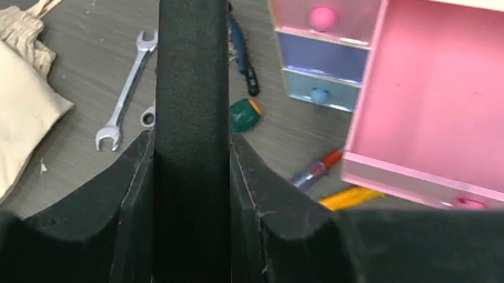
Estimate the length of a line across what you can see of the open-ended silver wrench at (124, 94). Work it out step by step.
Actual size ≈ 13.7 cm
Opposite edges: (108, 137), (145, 40)
Apparent size = √((145 − 108)² + (137 − 40)²) = 104 px
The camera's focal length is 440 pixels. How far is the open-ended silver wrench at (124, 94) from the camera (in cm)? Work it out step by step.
Distance from the camera = focal length × actual size ÷ apparent size = 440 × 13.7 ÷ 104 = 58.0 cm
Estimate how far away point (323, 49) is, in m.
0.37
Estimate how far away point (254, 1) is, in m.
0.57
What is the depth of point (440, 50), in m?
0.32
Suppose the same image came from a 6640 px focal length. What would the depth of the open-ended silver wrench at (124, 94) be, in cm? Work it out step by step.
Distance from the camera = focal length × actual size ÷ apparent size = 6640 × 13.7 ÷ 104 = 874.7 cm
